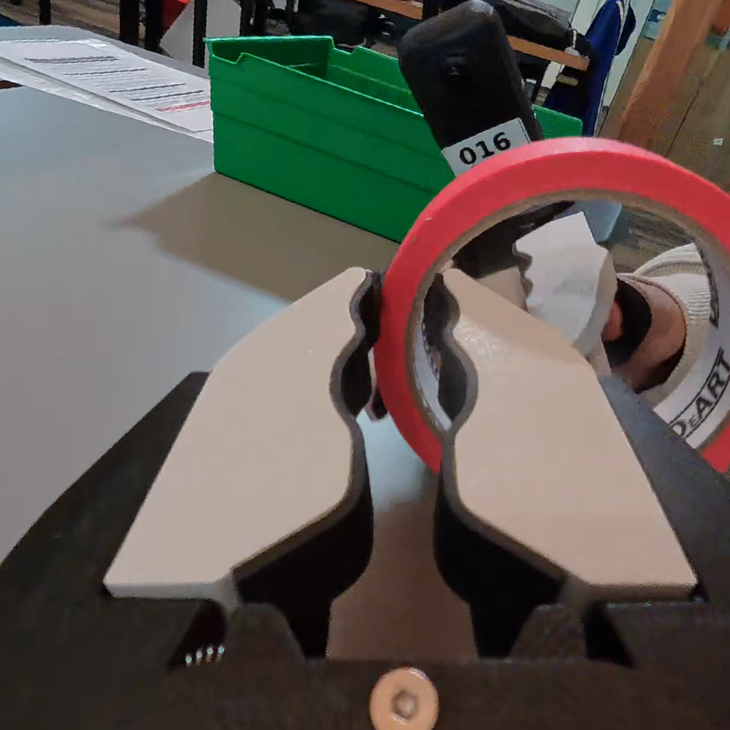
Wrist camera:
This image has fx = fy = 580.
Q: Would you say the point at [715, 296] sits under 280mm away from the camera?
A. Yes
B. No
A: A
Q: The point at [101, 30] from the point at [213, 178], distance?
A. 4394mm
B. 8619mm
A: A
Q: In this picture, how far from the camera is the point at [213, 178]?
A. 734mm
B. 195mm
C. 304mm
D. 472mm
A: D
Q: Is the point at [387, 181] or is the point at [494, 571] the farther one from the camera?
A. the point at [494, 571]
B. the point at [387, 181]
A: B
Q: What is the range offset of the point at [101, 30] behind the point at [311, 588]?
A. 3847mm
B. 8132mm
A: A
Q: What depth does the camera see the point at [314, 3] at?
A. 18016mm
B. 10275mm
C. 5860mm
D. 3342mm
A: D
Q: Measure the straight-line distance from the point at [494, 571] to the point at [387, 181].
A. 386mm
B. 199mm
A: A
